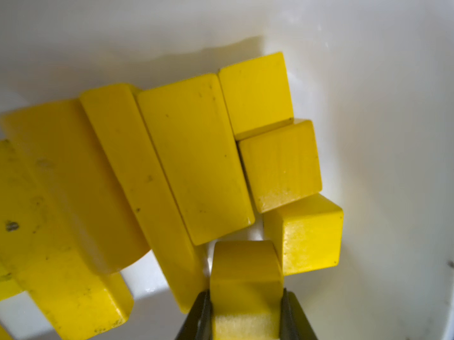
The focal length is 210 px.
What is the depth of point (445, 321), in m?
0.081
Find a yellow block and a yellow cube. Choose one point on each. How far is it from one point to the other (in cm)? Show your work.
Yellow block: at (246, 280), depth ≈ 8.6 cm
Yellow cube: at (278, 154), depth ≈ 8.3 cm
Difference in the image plane ≈ 4.9 cm
Depth difference = 8.6 - 8.3 = 0.3 cm
Total distance = √(difference in the image plane² + depth difference²) = √(4.9² + 0.3²) = 4.9 cm
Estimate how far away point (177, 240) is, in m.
0.084
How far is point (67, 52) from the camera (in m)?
0.082
